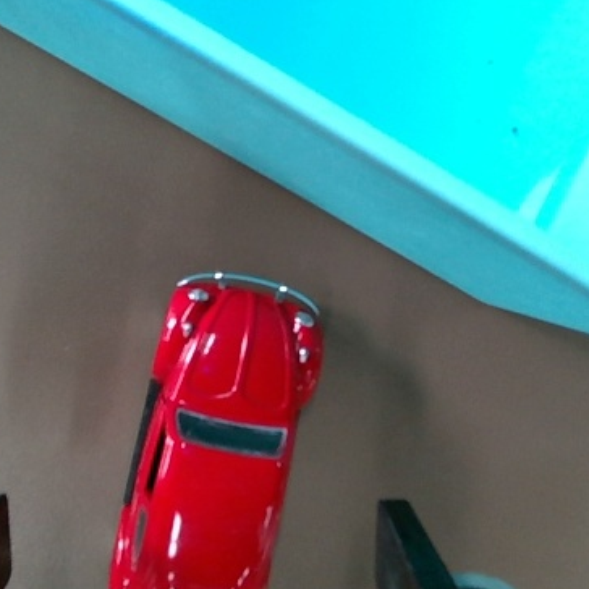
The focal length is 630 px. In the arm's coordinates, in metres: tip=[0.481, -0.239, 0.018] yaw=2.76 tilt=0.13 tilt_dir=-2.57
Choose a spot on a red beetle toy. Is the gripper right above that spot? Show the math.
Red beetle toy: pixel (216, 461)
Going straight down, the gripper lands at: (197, 510)
Error right in the image: about 0.004 m
Error up in the image: about 0.022 m
Image right, in the arm's axes = (cos(yaw), sin(yaw)) = (cos(2.76), sin(2.76)) = (-0.928, 0.372)
Image up, in the arm's axes = (-sin(yaw), cos(yaw)) = (-0.372, -0.928)
Move = error right * image right + error up * image up = 0.004 * (-0.928, 0.372) + 0.022 * (-0.372, -0.928) = (-0.012, -0.019) m
New position = tip + move = (0.481, -0.239) + (-0.012, -0.019) = (0.469, -0.258) m
Length of the move = sqrt((-0.012)^2 + (-0.019)^2) = 0.022 m
Lined up (within 0.02 m)? 0.022 >= 0.02, so no
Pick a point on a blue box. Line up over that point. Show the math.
Blue box: pixel (397, 86)
Going straight down, the gripper lands at: (197, 510)
Error right in the image: about 0.062 m
Error up in the image: about 0.117 m
Image right, in the arm's axes = (cos(yaw), sin(yaw)) = (cos(2.76), sin(2.76)) = (-0.928, 0.372)
Image up, in the arm's axes = (-sin(yaw), cos(yaw)) = (-0.372, -0.928)
Move = error right * image right + error up * image up = 0.062 * (-0.928, 0.372) + 0.117 * (-0.372, -0.928) = (-0.101, -0.086) m
New position = tip + move = (0.481, -0.239) + (-0.101, -0.086) = (0.380, -0.325) m
Length of the move = sqrt((-0.101)^2 + (-0.086)^2) = 0.133 m
Lined up to begin with (within 0.02 m)? 0.133 >= 0.02, so no
